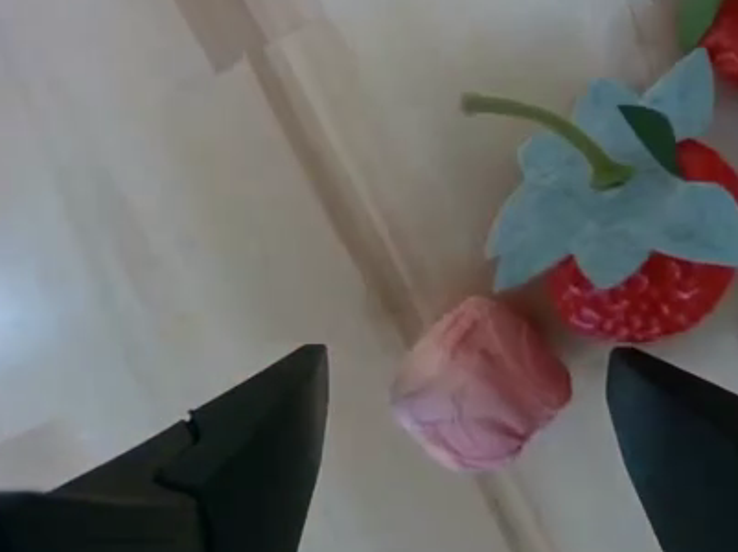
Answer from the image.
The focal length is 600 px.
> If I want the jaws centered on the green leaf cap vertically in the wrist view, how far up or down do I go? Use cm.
Up by 3.4 cm
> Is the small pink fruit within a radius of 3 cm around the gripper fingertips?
Yes
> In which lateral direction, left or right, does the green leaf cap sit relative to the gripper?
Right
